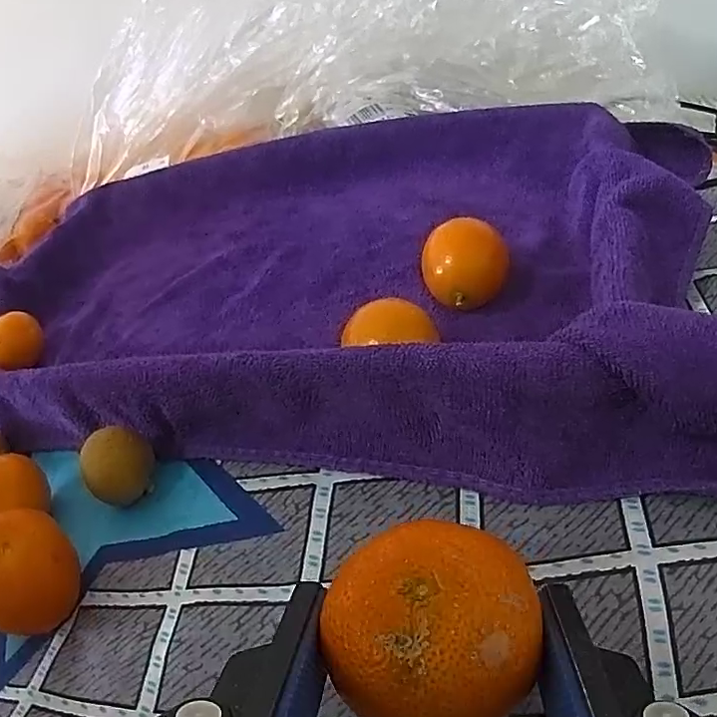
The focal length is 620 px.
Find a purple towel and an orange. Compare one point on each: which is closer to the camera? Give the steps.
Purple towel: pixel (195, 293), depth ≈ 27.1 cm
Orange: pixel (433, 612), depth ≈ 9.3 cm
Compare the depths: 9.3 < 27.1
Closer: orange
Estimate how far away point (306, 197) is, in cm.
32.3
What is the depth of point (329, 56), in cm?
36.2
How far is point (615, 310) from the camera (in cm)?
14.5
